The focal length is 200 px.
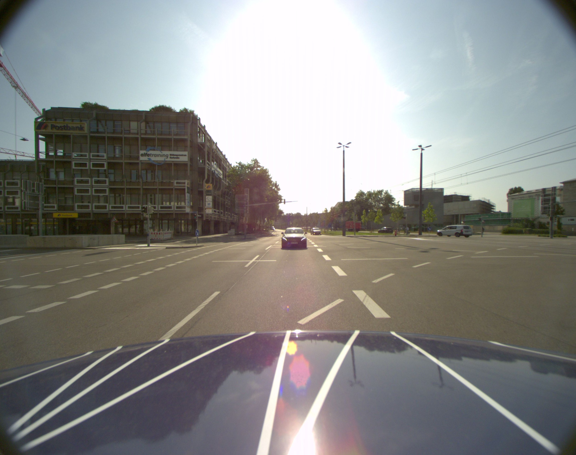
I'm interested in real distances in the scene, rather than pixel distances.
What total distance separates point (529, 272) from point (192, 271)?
39.0ft

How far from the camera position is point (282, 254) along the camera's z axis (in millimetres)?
11960

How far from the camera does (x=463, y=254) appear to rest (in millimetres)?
10718

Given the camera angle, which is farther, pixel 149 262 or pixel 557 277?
pixel 149 262

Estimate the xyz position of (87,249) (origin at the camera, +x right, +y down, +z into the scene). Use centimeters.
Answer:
(-1407, 136, 1412)

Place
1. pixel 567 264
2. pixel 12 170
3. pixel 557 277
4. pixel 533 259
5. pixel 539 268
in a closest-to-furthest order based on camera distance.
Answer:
1. pixel 557 277
2. pixel 539 268
3. pixel 567 264
4. pixel 533 259
5. pixel 12 170

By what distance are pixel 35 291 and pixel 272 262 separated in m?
7.42

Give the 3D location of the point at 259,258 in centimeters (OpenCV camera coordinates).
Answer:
(-160, 152, 1072)

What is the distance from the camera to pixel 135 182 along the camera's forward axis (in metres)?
33.2

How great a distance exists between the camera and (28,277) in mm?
7256

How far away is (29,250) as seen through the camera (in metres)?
13.9

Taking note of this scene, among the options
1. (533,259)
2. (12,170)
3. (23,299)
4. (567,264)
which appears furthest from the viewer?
(12,170)

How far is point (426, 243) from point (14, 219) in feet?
201

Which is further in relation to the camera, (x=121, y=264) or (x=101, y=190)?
(x=101, y=190)

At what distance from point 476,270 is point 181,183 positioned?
122 ft

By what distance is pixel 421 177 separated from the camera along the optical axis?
3278 centimetres

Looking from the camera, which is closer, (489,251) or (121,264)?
(121,264)

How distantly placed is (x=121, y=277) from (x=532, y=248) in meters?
22.7

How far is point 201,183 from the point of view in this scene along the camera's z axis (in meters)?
34.5

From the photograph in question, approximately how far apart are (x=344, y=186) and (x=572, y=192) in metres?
111

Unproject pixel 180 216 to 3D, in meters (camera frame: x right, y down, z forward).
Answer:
(-18.20, -2.28, 33.76)

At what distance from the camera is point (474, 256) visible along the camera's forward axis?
10.2m

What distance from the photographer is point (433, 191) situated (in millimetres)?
61084
